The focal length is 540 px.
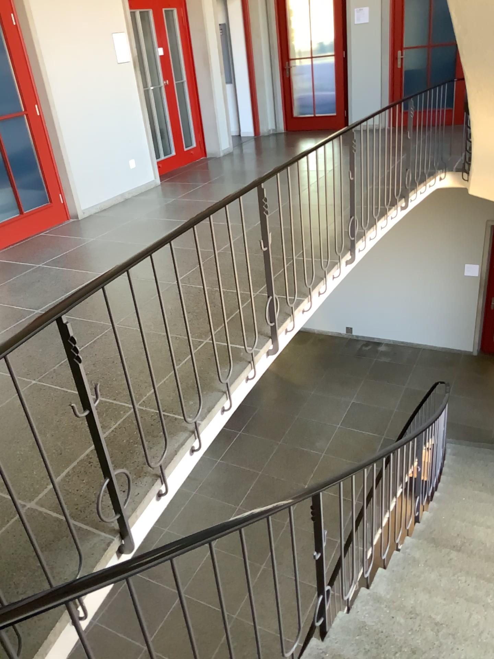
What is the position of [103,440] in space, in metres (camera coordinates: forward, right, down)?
(2.37, -0.62, 0.51)

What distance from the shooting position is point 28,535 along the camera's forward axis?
195 cm

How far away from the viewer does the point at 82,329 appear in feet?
10.7

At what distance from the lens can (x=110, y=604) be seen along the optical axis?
1841 mm

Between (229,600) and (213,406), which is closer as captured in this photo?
(229,600)

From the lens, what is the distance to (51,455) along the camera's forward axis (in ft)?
7.59

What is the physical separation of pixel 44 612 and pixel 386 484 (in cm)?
210

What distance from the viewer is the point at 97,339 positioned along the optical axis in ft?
10.3

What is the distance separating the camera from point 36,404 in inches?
106

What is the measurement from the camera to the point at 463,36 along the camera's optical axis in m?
2.68

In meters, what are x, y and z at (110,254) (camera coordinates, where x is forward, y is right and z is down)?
(4.73, -1.17, -0.59)

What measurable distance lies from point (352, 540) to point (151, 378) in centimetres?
132

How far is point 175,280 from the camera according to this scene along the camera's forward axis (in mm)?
2268

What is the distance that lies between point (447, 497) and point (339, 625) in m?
2.63

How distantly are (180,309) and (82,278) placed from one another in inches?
92.7

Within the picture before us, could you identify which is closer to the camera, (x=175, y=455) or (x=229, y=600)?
(x=229, y=600)

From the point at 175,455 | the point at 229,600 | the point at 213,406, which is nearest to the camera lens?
the point at 229,600

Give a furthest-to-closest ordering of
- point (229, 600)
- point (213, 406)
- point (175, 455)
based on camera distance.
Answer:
point (213, 406)
point (175, 455)
point (229, 600)

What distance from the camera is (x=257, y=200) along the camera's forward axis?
2.76 meters

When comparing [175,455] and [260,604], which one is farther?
[175,455]

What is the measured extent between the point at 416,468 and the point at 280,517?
7.67 ft

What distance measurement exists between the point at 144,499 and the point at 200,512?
57 cm

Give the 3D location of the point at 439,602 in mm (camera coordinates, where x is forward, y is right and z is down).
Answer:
(3004, 1071, 1544)
